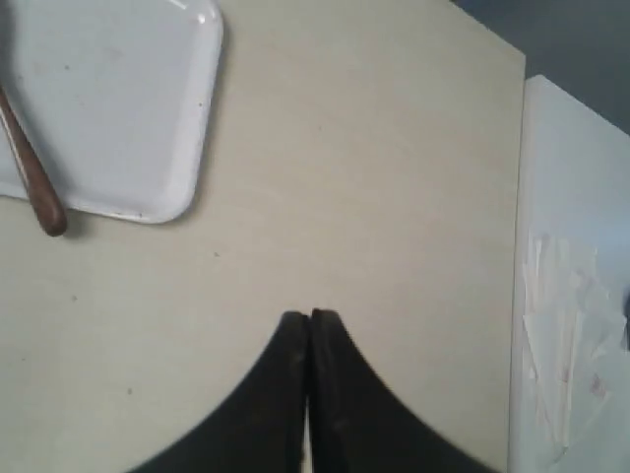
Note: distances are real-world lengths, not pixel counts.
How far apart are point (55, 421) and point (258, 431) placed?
299 mm

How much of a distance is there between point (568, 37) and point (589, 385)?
512 millimetres

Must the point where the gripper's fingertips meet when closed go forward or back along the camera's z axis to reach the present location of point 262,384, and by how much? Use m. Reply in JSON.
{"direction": "back", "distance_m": 0.038}

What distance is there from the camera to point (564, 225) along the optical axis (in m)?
0.599

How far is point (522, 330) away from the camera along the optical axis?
1.761 feet

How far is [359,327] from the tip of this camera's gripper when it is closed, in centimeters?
32.3

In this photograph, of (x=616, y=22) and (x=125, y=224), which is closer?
(x=125, y=224)

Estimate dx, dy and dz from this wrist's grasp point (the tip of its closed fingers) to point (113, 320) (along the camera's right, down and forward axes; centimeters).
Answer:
(-13.5, 3.9, 21.2)

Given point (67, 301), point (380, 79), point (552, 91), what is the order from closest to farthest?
point (67, 301) < point (380, 79) < point (552, 91)

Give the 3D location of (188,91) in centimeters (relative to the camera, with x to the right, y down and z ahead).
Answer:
(-9.8, -9.8, 38.0)

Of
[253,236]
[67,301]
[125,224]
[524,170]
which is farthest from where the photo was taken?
[524,170]

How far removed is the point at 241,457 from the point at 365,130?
0.431 meters

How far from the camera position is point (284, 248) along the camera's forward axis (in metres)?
0.406

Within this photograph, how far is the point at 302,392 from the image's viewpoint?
0.275 feet

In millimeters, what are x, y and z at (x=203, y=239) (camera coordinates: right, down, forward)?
(-85, 18, 372)

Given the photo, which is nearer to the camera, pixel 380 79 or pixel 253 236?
pixel 253 236

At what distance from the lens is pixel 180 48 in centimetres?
38.2

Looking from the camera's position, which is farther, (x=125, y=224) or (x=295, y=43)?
(x=295, y=43)

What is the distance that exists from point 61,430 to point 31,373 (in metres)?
0.040

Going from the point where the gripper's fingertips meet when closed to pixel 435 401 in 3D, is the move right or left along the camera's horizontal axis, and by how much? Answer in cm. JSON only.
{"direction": "right", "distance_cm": 11.6}

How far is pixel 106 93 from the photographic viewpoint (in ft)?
1.144

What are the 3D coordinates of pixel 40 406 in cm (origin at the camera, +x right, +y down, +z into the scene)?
(-16.9, 11.8, 30.4)

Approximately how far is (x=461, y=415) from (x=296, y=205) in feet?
0.863

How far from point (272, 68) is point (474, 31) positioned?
0.953 ft

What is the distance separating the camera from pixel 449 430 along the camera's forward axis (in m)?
0.465

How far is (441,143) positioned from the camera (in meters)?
0.525

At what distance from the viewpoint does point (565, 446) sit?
1.754 feet
